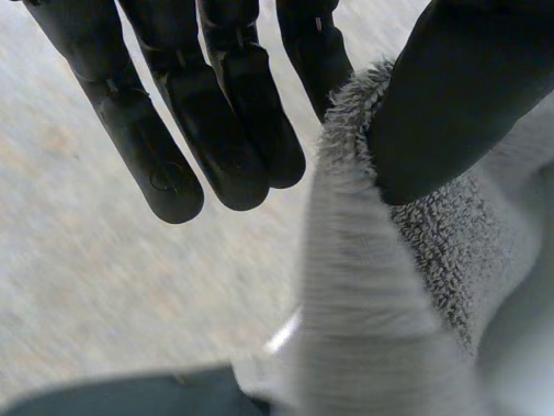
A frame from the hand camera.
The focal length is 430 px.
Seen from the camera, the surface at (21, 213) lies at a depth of 57.4 cm.
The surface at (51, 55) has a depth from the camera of 58.9 cm.
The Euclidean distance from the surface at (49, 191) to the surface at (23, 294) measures 14.0 cm.
